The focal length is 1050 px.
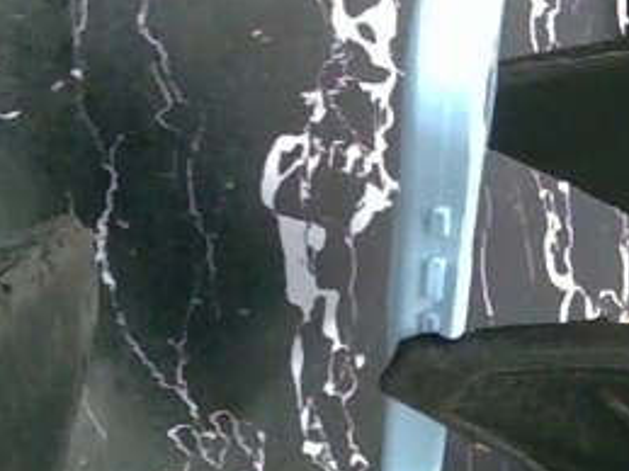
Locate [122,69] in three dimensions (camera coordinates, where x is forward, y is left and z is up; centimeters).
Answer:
(23.5, 4.2, 3.7)

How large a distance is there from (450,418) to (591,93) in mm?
86

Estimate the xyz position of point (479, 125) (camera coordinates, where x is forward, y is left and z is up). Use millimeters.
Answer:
(161, -26, 17)

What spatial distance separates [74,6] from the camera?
22.3 cm

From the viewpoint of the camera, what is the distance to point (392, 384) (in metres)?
0.187

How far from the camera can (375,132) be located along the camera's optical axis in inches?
11.91

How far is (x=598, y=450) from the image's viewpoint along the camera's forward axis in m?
0.186

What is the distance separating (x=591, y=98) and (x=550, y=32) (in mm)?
144

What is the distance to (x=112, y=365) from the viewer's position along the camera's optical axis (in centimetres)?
24.6

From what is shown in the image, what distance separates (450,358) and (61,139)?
3.88 inches

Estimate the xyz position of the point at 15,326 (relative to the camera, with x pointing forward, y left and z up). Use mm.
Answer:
(122, 33, -10)

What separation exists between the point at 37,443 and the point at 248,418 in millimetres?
152

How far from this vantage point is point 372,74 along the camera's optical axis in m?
0.298

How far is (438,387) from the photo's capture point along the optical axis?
183 millimetres

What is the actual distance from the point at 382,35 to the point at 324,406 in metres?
0.107

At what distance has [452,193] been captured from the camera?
0.537 ft

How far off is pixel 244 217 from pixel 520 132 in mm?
73

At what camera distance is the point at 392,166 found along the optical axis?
31.0 cm
